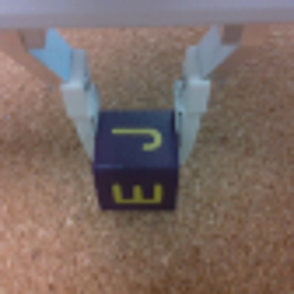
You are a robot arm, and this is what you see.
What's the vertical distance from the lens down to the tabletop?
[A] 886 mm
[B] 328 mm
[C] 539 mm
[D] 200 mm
[D]
